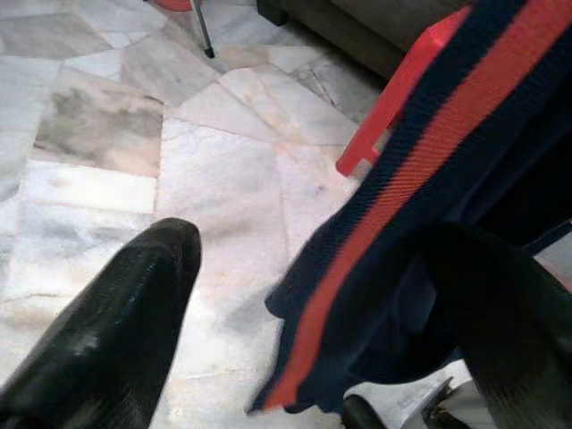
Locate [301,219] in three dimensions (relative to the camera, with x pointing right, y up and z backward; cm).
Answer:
(2.6, -1.7, -92.4)

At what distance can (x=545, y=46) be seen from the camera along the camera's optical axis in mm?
67

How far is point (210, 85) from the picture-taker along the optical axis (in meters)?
1.139

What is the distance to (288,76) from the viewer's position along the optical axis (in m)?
1.245

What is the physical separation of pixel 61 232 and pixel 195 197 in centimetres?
30.0

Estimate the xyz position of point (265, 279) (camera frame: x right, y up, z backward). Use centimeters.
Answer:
(-5.8, -15.0, -81.8)

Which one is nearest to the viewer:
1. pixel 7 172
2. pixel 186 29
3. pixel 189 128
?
pixel 7 172

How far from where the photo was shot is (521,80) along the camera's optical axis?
70mm

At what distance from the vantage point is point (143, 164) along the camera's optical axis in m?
0.923

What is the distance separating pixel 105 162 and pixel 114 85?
0.298m

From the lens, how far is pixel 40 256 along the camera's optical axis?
745mm

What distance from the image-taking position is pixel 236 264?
2.688 ft

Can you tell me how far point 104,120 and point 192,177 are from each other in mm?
307

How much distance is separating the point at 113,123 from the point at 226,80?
38.2 cm

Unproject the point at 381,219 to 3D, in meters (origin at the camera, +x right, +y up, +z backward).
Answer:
(0.021, -0.002, -0.084)

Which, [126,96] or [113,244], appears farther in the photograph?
[126,96]

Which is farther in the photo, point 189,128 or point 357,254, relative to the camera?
point 189,128

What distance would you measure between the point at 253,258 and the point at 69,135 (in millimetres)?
587

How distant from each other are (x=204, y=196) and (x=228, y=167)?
114 mm

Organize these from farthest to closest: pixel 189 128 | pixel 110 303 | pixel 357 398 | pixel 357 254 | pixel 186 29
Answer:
pixel 186 29 > pixel 189 128 > pixel 357 398 > pixel 357 254 > pixel 110 303

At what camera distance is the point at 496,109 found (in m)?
0.074

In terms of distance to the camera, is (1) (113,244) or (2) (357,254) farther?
(1) (113,244)

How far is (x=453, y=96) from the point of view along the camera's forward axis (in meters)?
0.068
